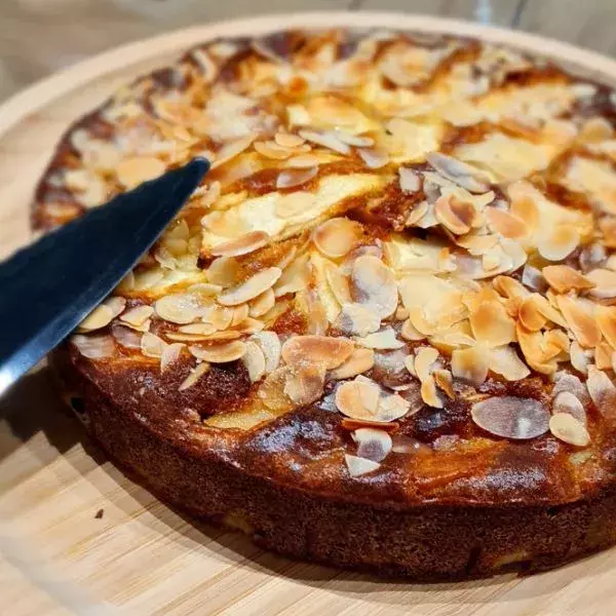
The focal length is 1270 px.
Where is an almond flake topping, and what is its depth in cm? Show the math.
Location: (251, 287)
Edges: (219, 303), (281, 270)
Size in the image = √((281 − 219)² + (303 − 270)²) = 70 px
Actual size ≈ 2.1 cm
Distance from the camera = focal length × actual size ÷ size in the image = 1270 × 2.1 ÷ 70 = 38.1 cm
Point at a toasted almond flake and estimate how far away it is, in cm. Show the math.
Location: (511, 417)
Edges: (470, 412), (548, 421)
Size in the image = √((548 − 470)² + (421 − 412)²) = 79 px
Actual size ≈ 2.2 cm
Distance from the camera = focal length × actual size ÷ size in the image = 1270 × 2.2 ÷ 79 = 35.4 cm
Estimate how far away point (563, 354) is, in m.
0.373
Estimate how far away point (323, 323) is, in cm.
37.3
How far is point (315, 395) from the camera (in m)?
0.356
